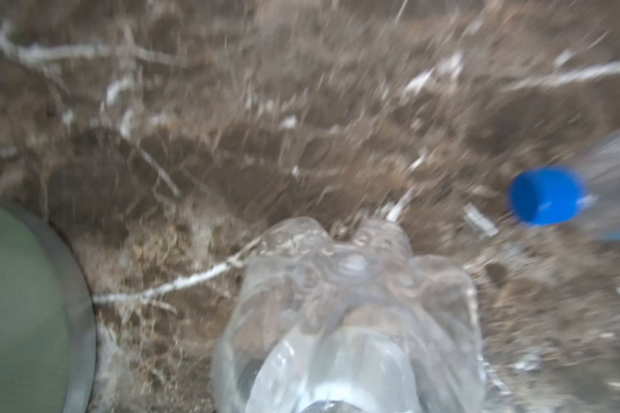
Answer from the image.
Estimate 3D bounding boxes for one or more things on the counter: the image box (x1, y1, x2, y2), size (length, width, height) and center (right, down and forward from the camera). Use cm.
- plastic bottle blue cap: [508, 167, 586, 226]; [2.8, 2.8, 4.1]; [13.2, -0.2, 14.3] cm

